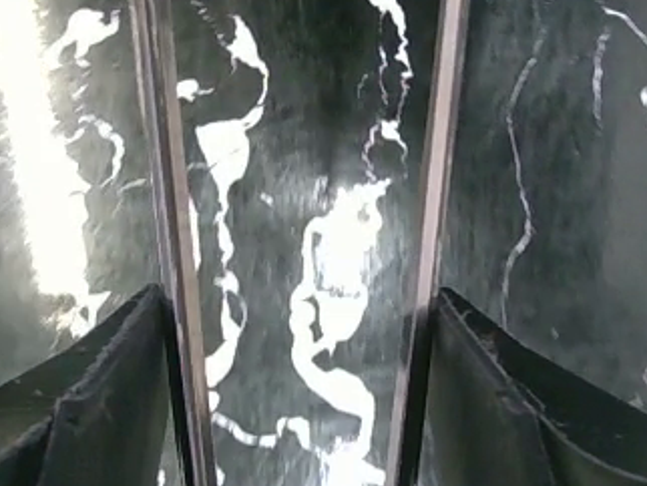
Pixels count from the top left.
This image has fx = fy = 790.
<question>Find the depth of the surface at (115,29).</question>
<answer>Approximately 20.2 cm</answer>
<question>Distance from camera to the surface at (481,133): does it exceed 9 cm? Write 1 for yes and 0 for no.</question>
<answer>1</answer>
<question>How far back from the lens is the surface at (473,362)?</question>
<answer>Approximately 10.8 cm</answer>
